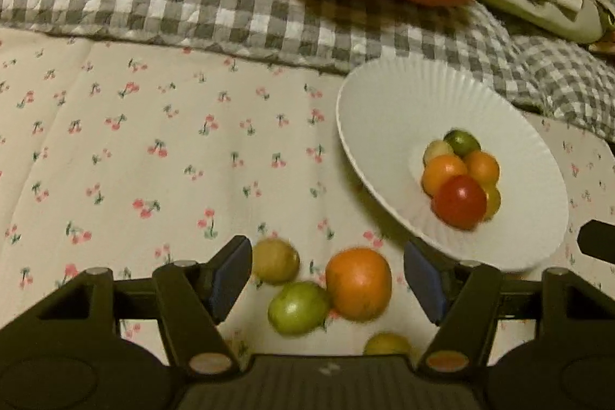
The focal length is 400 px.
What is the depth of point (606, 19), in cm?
50.1
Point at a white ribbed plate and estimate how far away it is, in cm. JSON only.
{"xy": [394, 105], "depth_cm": 33.6}
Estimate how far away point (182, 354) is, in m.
0.060
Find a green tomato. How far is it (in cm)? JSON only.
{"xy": [458, 139], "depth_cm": 32.4}
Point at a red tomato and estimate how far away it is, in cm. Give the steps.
Pixel: (461, 200)
Edges: (444, 222), (478, 183)
Span in the image = sqrt((478 - 444)**2 + (222 - 183)**2) = 52 px
True span ~ 3.4 cm
Distance from the camera = focal length * true span / span in the image = 400 * 3.4 / 52 = 26.2 cm
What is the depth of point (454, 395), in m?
0.049
